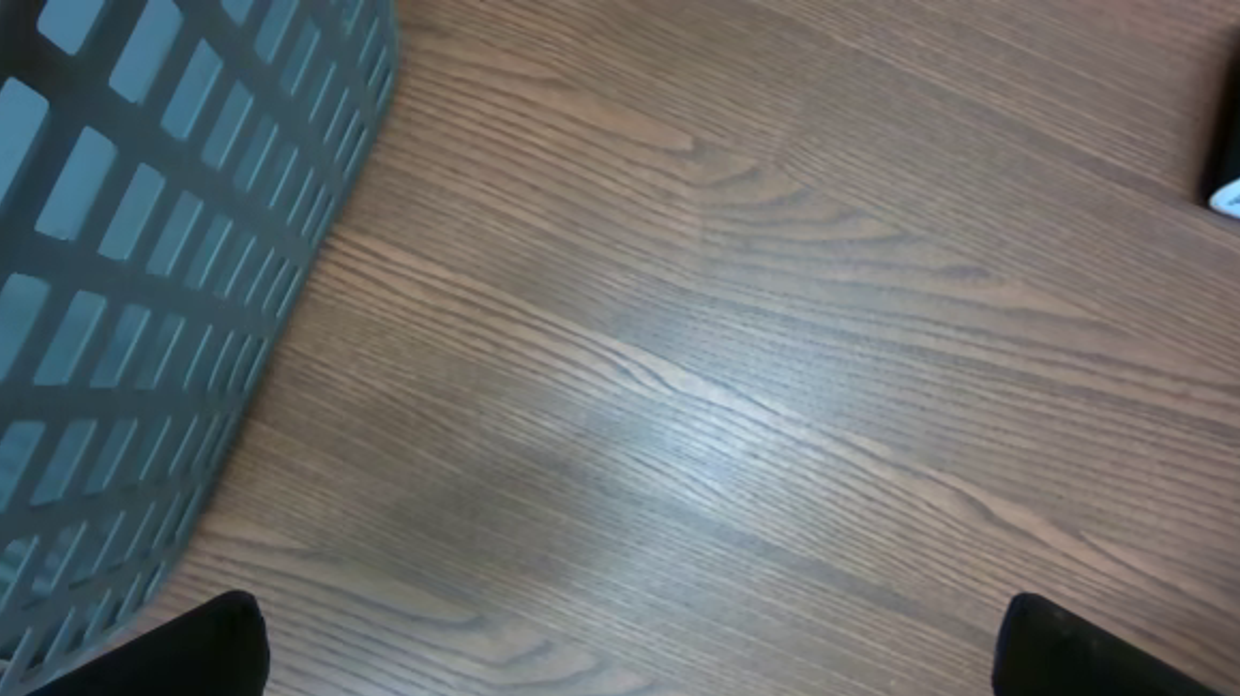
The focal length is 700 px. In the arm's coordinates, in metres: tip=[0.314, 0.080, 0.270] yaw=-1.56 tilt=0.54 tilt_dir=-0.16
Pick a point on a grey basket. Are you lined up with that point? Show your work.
Grey basket: at (157, 125)
Spot straight below the gripper: (564, 490)
Error right in the picture ≈ -0.111 m
Error up in the picture ≈ 0.105 m
Picture right, in the arm's axes = (cos(yaw), sin(yaw)) = (cos(-1.56), sin(-1.56)) = (0.011, -1.000)
Picture up, in the arm's axes = (-sin(yaw), cos(yaw)) = (1.000, 0.011)
Move = error right × picture right + error up × picture up = -0.111 × (0.011, -1.000) + 0.105 × (1.000, 0.011) = (0.104, 0.112) m
Target = tip + move = (0.314, 0.080) + (0.104, 0.112) = (0.418, 0.192) m
Length of the move = √(0.104² + 0.112²) = 0.153 m
Lined up (within 0.02 m)? 0.153 ≥ 0.02, so no
